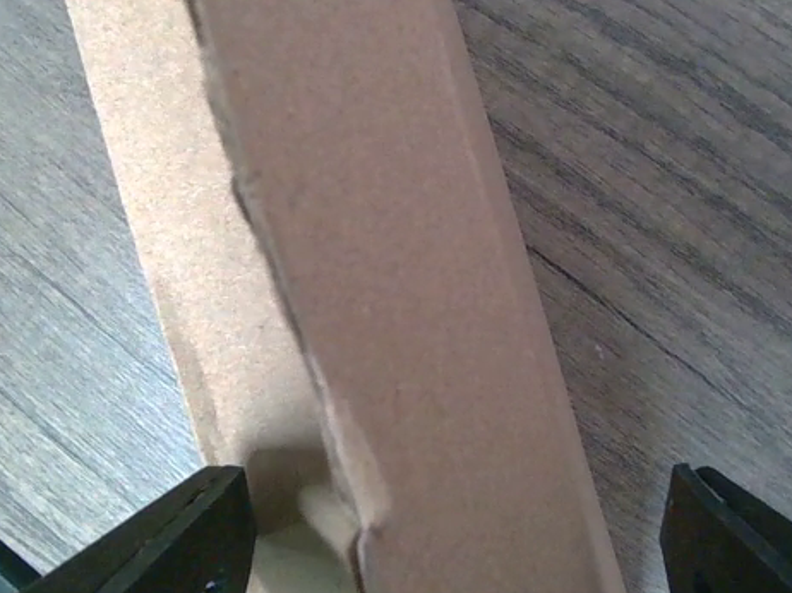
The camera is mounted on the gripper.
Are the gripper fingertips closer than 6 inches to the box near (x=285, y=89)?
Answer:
yes
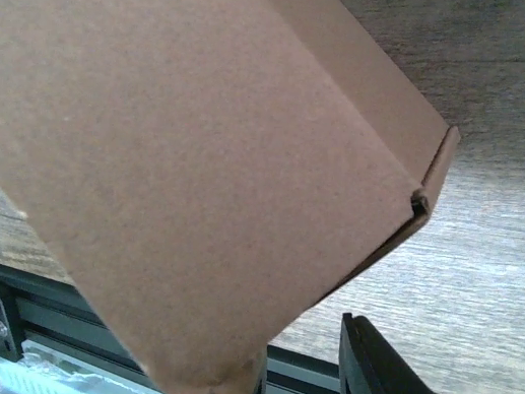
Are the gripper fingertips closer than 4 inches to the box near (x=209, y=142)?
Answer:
yes
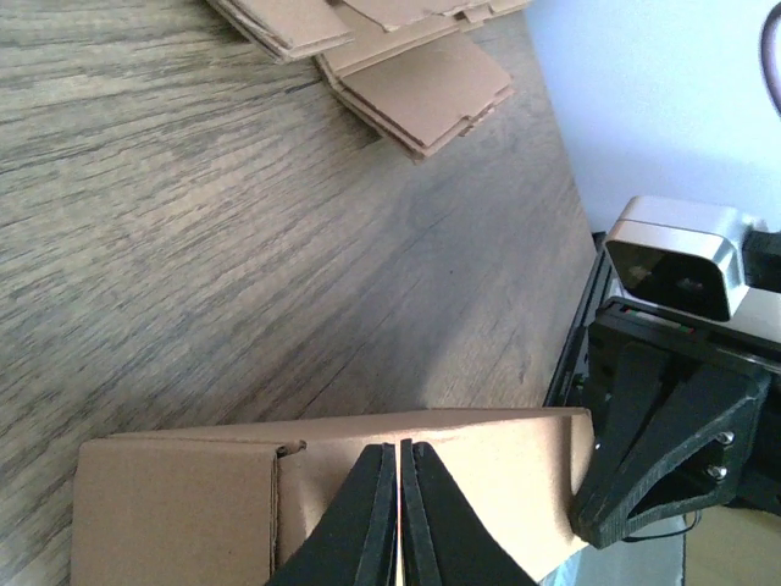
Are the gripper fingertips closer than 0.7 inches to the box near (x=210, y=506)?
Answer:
no
